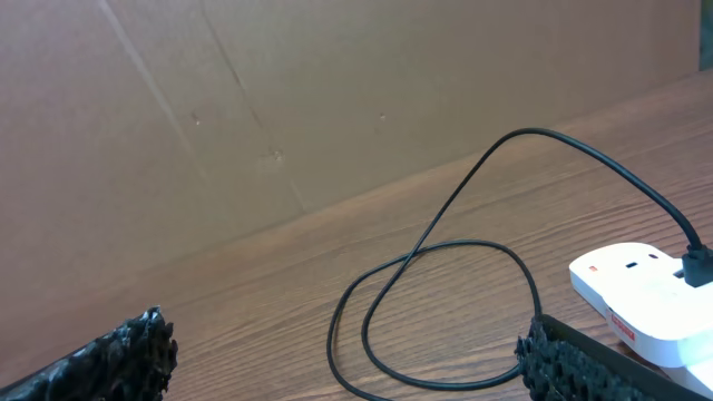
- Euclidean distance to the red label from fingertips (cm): 22.3
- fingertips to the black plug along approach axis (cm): 9.6
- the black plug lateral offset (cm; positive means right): +19.0
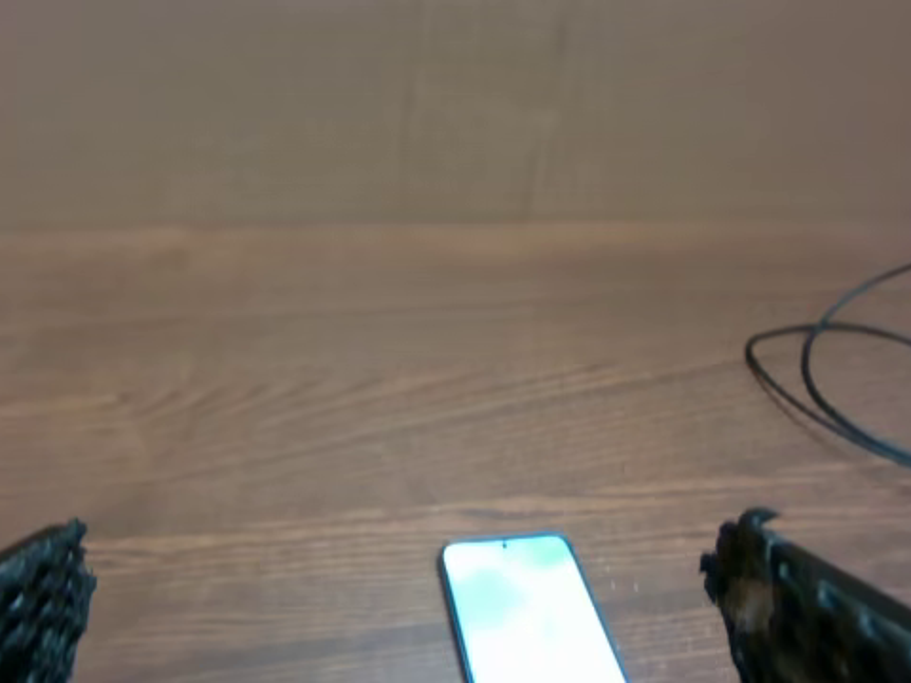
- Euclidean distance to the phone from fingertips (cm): 25.0
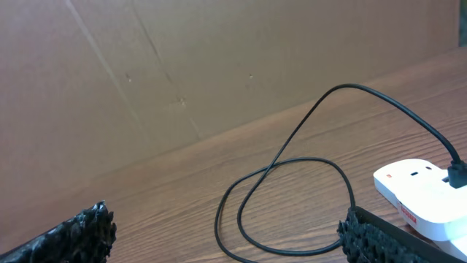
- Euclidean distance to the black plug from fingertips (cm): 21.6
